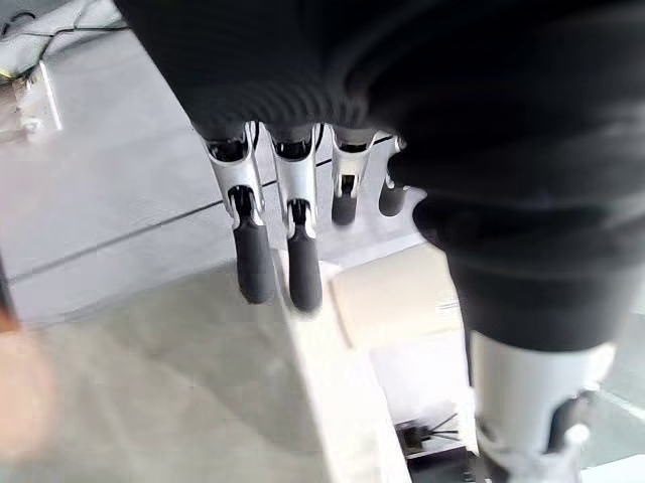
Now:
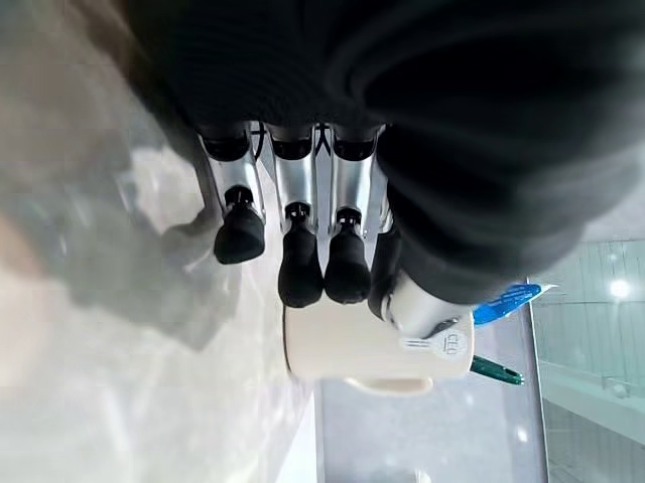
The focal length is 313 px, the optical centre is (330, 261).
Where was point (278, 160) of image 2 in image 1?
on the gripper
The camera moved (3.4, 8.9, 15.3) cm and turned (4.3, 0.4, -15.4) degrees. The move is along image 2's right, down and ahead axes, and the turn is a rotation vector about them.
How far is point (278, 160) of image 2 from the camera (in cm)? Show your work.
Same point in image 1: it moves with the camera, so can't triangulate
Depth ~ 13.0 cm
